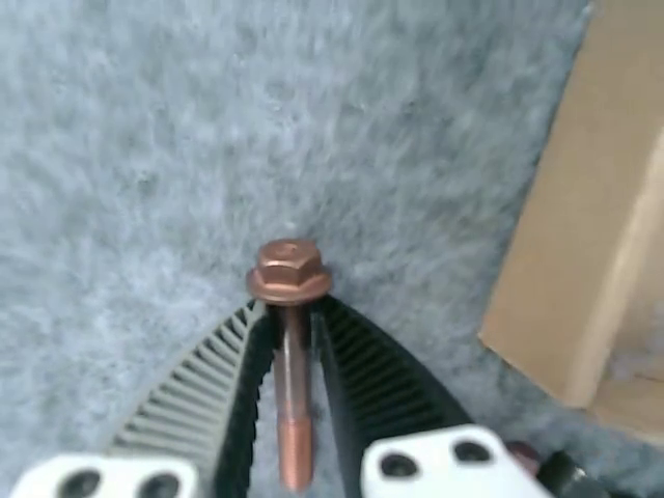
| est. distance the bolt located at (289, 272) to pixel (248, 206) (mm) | 22 |
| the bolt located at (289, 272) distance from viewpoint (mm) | 104 |
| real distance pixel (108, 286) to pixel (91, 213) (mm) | 19 |
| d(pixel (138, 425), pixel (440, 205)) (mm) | 86 |
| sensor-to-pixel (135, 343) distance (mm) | 121 |
